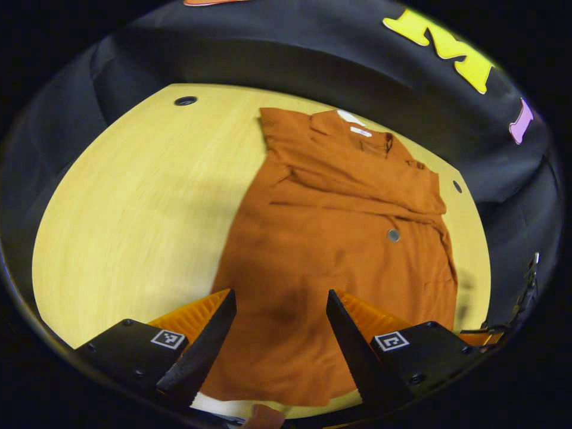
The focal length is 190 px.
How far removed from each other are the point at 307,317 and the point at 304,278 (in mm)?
48

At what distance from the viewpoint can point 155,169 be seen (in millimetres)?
223

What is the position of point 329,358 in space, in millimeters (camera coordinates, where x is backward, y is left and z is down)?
(-140, -45, 171)

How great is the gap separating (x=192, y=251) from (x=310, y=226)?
13.6 cm

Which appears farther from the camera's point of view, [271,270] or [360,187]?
[360,187]

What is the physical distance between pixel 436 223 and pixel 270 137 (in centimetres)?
33.8

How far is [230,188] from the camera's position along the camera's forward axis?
232 millimetres

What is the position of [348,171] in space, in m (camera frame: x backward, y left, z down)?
(-0.249, -0.086, -0.068)

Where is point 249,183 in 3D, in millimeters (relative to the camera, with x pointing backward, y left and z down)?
(-242, 47, -45)

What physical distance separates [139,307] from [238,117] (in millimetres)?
376

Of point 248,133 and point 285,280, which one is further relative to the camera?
point 248,133

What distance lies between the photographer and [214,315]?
0.10 m

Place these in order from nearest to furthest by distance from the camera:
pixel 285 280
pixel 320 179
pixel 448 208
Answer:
pixel 285 280 < pixel 320 179 < pixel 448 208

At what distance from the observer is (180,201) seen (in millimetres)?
208

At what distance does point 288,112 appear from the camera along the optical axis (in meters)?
0.31

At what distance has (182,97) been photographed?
12.76 inches

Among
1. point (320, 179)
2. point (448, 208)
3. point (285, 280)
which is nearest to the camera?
point (285, 280)

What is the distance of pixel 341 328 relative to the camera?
0.10 meters

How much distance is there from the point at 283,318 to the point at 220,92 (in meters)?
0.53

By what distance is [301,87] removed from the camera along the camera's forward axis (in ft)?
1.24

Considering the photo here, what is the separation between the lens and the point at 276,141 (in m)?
0.26

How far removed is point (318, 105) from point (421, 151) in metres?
0.35
